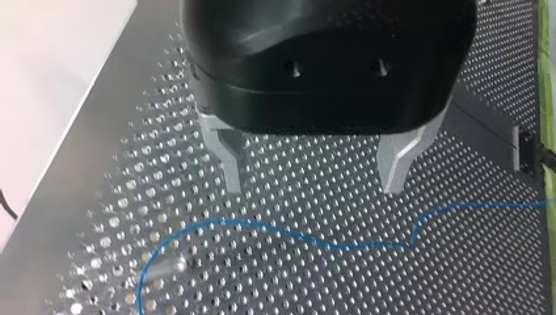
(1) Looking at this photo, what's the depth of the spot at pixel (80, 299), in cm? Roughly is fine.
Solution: 35 cm
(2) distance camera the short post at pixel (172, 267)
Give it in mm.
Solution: 398 mm
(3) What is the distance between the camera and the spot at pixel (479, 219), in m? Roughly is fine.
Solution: 0.66 m
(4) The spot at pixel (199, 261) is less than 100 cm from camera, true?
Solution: yes
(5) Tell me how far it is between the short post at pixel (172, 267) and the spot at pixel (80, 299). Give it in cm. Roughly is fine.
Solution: 8 cm
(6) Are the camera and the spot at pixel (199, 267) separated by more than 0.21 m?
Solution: yes
